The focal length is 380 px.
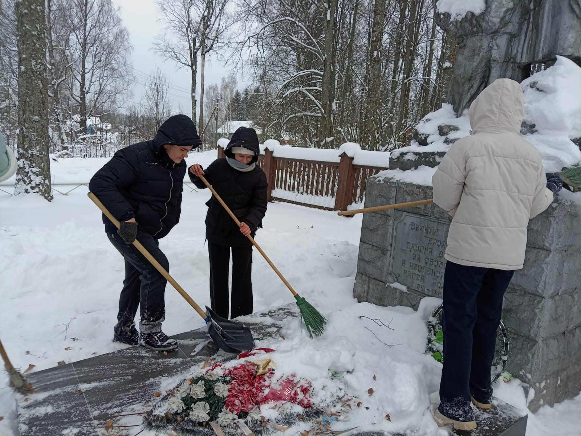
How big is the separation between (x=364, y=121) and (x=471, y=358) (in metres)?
9.87

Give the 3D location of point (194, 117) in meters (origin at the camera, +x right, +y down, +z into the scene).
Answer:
(-5.54, -5.77, 21.78)

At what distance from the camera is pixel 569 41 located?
2.78 metres

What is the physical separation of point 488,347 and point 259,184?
2203 mm

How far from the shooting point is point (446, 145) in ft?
10.4

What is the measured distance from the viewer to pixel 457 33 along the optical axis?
3.33 metres

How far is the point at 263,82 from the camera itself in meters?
14.5

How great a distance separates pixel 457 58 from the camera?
341 centimetres

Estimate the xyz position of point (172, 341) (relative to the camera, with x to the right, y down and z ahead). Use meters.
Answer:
(-0.88, 0.92, 2.82)

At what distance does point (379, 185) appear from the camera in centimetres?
357

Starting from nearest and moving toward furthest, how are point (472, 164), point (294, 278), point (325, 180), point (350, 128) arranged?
point (472, 164) → point (294, 278) → point (325, 180) → point (350, 128)

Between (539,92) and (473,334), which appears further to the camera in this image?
(539,92)

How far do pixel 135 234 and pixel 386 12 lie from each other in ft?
43.4

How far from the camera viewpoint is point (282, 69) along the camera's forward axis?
15062 mm

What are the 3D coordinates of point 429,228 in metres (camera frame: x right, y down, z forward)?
(1.14, 0.09, 3.12)

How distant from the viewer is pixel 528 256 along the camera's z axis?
250 cm

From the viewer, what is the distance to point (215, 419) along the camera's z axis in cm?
206

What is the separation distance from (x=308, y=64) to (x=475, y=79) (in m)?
12.5

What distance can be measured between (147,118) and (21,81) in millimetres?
21951

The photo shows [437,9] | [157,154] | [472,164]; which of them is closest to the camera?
[472,164]

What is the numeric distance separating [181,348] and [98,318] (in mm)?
1366

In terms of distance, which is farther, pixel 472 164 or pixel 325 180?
pixel 325 180

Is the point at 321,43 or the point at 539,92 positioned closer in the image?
the point at 539,92
